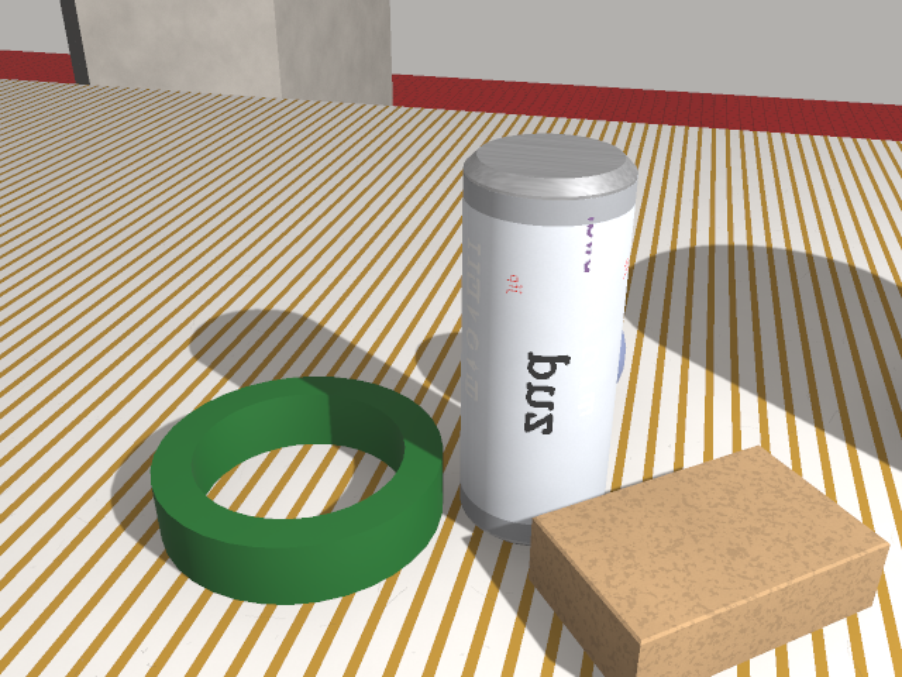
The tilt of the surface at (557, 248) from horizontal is 90°.
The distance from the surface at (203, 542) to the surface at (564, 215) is 152 mm.
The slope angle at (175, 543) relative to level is 90°.
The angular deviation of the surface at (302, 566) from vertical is 0°.
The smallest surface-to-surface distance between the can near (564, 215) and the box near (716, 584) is 7 mm.
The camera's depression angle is 29°.
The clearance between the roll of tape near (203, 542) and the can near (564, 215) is 6 mm.
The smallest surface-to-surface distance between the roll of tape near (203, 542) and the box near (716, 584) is 38 mm.
